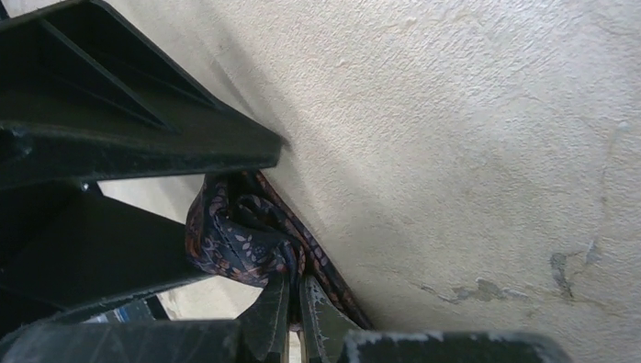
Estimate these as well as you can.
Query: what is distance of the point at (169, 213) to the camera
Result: 23.4 cm.
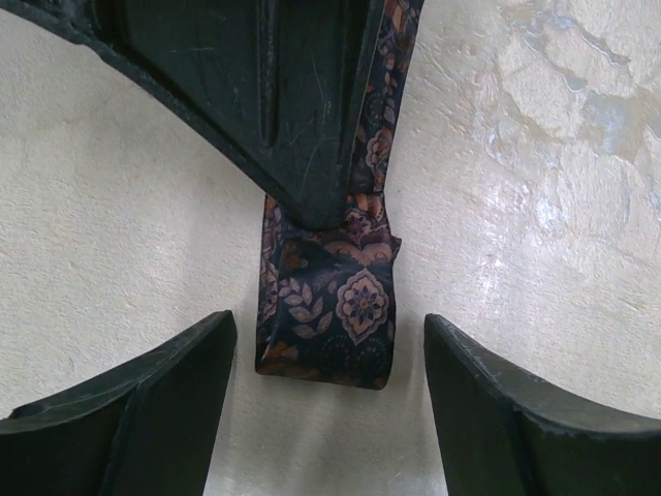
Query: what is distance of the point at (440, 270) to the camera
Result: 16.0 cm.
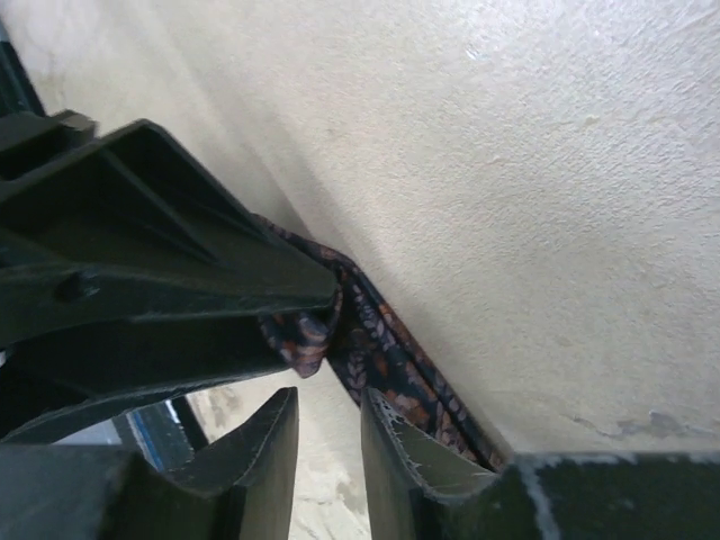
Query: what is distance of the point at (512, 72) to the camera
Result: 12.4 cm.
